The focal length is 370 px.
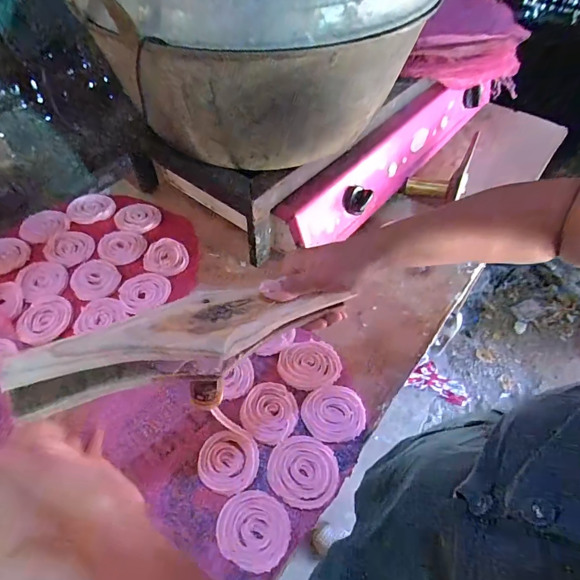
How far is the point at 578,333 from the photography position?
66.98 inches

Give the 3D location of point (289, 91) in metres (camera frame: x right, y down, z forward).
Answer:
(-0.002, -0.209, 0.401)

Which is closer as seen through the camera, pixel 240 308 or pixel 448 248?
pixel 240 308

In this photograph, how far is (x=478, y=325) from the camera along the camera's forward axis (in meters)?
1.708

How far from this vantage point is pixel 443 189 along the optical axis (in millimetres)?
714

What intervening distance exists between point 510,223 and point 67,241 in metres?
0.643

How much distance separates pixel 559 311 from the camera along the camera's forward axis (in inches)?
69.00

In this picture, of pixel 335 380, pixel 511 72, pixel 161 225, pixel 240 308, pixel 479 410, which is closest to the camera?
pixel 240 308

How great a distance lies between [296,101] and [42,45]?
2.049 feet

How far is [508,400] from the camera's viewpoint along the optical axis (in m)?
1.476

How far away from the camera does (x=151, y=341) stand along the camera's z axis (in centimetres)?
27.1

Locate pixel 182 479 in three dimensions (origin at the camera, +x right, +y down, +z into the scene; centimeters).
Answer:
(-12.3, 21.6, 40.8)

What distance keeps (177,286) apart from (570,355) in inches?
69.63

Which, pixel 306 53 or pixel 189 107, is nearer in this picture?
pixel 306 53

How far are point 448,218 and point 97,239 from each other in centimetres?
54.6

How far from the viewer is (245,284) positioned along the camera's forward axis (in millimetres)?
584

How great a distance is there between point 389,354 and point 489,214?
22.8cm

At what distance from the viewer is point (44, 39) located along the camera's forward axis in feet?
2.332

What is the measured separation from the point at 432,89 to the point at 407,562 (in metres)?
0.782

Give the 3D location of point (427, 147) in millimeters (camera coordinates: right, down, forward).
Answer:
(271, -282, 764)

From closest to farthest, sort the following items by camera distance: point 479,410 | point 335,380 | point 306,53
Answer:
point 306,53 → point 335,380 → point 479,410

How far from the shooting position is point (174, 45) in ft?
1.203
